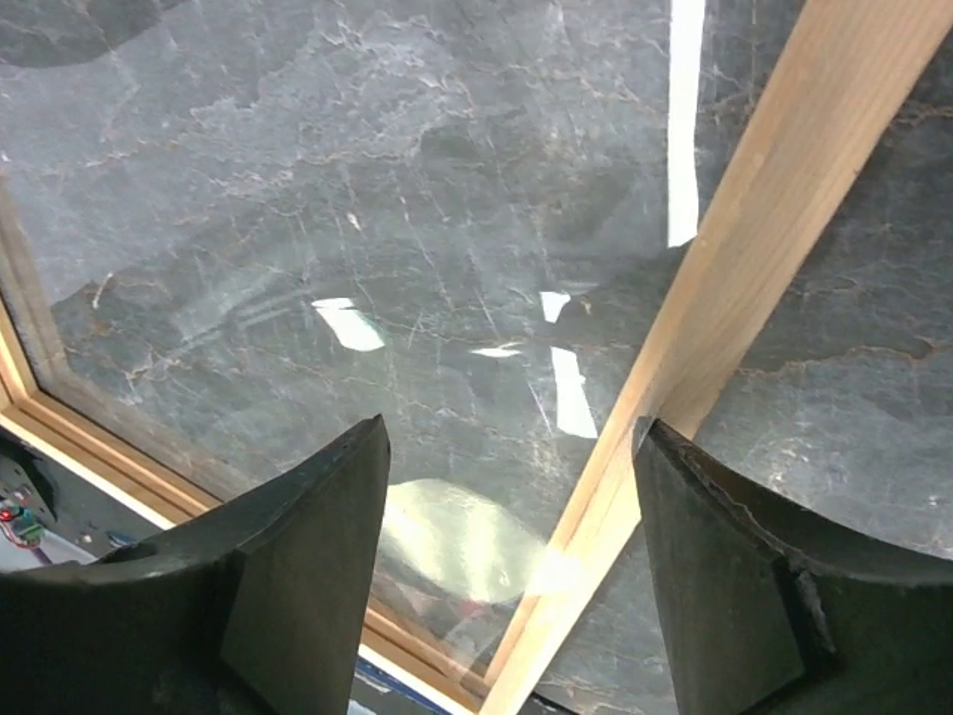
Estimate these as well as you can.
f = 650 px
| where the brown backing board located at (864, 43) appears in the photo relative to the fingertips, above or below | above |
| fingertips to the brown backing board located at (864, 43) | 102 mm |
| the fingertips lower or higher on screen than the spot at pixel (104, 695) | higher |
